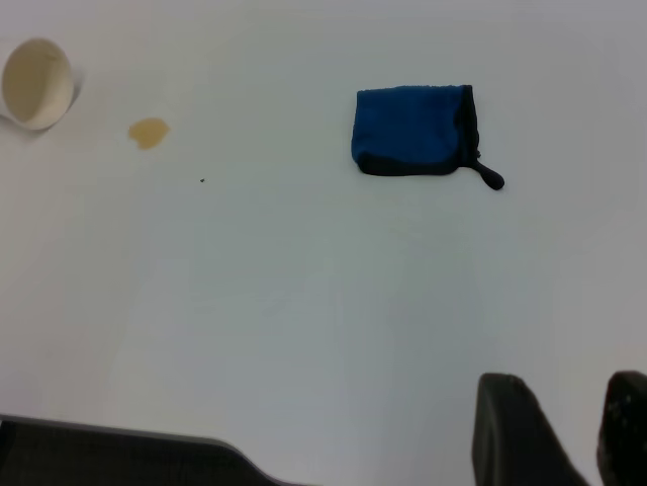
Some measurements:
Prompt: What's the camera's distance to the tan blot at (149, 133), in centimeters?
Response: approximately 63.7 cm

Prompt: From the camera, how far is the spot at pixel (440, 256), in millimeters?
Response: approximately 550 mm

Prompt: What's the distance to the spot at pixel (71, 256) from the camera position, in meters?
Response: approximately 0.557 m

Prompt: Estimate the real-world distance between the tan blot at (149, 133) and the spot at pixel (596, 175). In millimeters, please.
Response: approximately 447 mm

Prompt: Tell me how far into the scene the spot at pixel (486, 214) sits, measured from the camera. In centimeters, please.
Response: approximately 57.5 cm

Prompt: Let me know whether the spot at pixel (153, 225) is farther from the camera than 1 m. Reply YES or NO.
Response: NO

